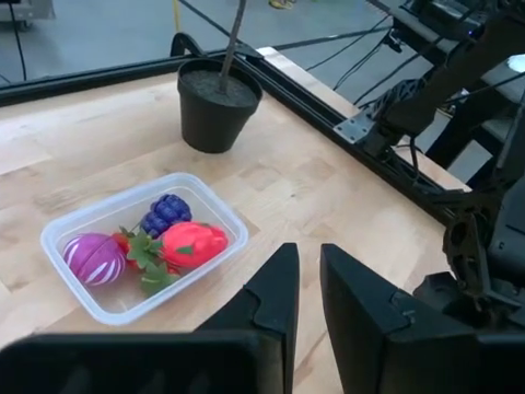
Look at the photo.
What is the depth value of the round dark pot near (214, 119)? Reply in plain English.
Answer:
Approximately 48 cm.
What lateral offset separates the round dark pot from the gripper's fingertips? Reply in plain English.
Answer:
Best guess: 10 cm left.
